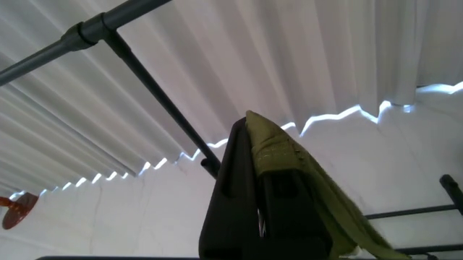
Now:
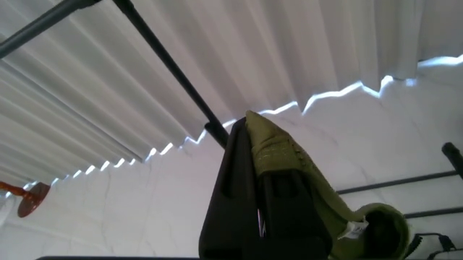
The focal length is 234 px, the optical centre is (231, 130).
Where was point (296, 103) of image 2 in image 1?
[293, 124]
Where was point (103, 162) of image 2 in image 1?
[94, 174]
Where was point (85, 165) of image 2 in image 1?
[76, 177]
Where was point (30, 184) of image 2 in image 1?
[16, 194]
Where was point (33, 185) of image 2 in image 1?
[20, 195]
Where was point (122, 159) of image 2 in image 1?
[115, 172]
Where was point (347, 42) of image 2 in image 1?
[347, 67]
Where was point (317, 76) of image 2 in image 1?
[315, 98]
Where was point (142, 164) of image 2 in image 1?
[135, 178]
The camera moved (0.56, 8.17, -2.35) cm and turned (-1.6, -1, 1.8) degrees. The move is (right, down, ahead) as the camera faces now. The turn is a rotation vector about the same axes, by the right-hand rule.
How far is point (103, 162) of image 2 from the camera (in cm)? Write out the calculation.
In image 1: (94, 174)
Lens distortion: small
With the camera's turn undone = (94, 174) rotated by (1.6, 1, -1.8) degrees = (101, 171)
Disparity in y = 171 - 162 = 9 px, too small to triangulate
Depth ≈ 211.3 cm
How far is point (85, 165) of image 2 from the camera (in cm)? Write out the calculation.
In image 1: (76, 177)
Lens distortion: small
With the camera's turn undone = (76, 177) rotated by (1.6, 1, -1.8) degrees = (84, 174)
Disparity in y = 174 - 165 = 9 px, too small to triangulate
Depth ≈ 213.8 cm
